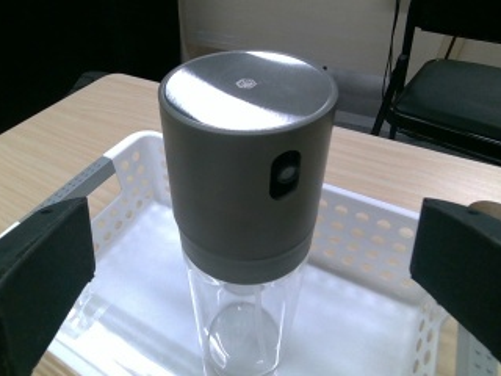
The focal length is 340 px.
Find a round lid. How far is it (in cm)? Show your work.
Position in the image: (238, 90)
Endpoints: (163, 91), (335, 91)
Size in the image = 335 - 163 = 172 px
Physical size ~ 5.2 cm
Distance from the camera = focal length * physical size / size in the image = 340 * 5.2 / 172 = 10.3 cm
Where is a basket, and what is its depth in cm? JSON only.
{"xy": [368, 318], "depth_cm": 23.9}
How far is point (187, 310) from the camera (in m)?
0.251
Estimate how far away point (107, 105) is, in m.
0.493
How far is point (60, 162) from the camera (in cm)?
39.8
